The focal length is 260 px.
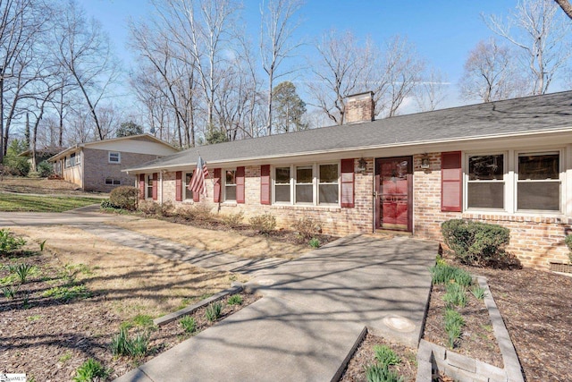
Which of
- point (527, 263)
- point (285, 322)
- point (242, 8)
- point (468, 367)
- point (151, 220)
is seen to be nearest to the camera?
point (468, 367)

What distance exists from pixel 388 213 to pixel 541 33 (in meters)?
21.0

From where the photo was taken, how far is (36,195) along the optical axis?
16.7 metres

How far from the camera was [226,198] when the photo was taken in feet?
35.5

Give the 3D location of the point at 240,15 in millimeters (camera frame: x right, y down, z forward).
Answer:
(-3703, -14372, 21656)

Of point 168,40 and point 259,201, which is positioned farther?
point 168,40

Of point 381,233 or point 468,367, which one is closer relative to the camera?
point 468,367

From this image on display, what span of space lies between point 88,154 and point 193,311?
74.9 feet

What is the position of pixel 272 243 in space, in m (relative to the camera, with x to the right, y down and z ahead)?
(-0.37, 1.42, 7.11)

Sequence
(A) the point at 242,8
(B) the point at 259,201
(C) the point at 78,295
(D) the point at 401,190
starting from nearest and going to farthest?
1. (C) the point at 78,295
2. (D) the point at 401,190
3. (B) the point at 259,201
4. (A) the point at 242,8

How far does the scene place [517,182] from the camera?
559 centimetres

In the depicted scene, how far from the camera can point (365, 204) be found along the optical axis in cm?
739

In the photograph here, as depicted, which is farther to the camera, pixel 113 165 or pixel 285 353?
pixel 113 165

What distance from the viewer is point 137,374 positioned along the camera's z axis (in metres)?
2.08

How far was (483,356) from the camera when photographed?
2393mm

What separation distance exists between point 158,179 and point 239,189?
6.31m

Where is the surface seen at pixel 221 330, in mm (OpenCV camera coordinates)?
(-664, 1429, 2705)

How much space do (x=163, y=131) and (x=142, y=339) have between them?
1406 inches

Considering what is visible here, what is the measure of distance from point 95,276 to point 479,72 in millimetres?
29887

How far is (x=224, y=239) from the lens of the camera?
766 cm

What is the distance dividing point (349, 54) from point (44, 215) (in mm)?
23851

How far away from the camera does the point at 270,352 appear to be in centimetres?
233

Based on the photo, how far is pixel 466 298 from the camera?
3.62 metres
